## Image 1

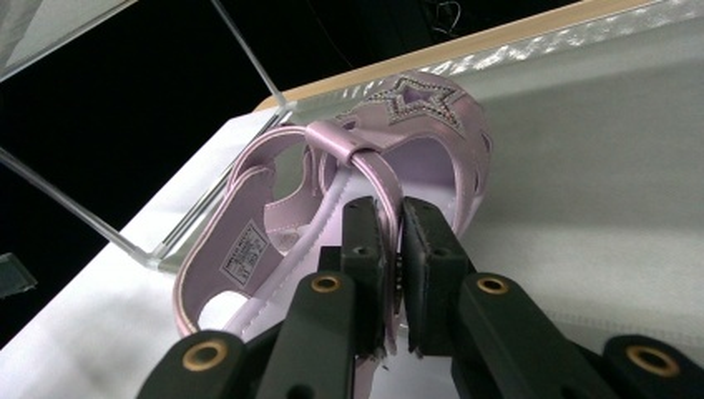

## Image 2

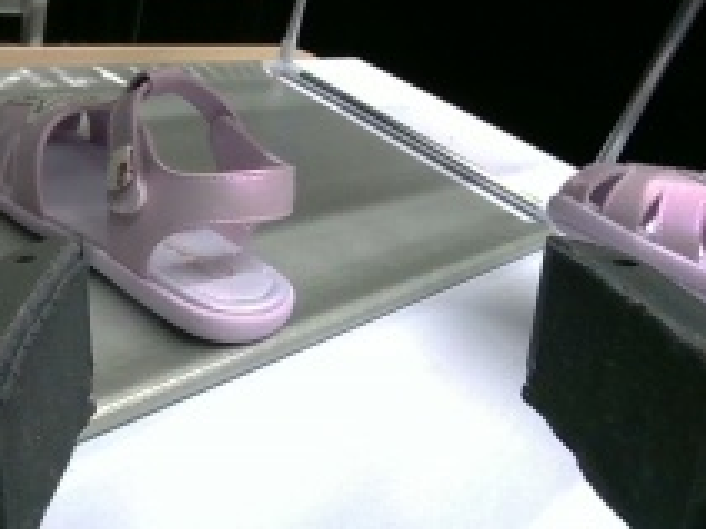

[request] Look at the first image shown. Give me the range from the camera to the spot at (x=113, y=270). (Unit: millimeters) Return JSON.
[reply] {"estimate_mm": 411}
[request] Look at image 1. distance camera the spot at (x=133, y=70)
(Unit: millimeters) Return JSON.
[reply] {"estimate_mm": 872}
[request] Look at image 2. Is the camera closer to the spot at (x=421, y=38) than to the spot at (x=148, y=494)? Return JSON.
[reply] {"estimate": false}
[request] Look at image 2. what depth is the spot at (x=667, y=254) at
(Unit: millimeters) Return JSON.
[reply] {"estimate_mm": 296}
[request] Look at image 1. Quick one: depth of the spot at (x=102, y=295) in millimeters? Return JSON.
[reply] {"estimate_mm": 380}
